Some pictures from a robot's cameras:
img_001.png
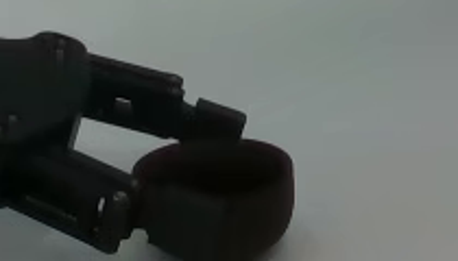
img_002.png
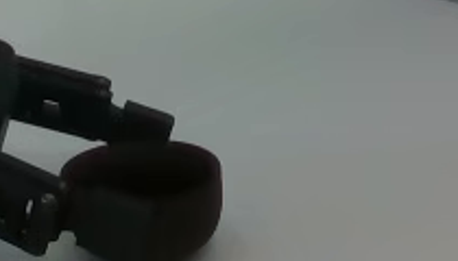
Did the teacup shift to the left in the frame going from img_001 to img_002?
Yes.
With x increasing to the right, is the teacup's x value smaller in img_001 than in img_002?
No.
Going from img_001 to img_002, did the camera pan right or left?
Right.
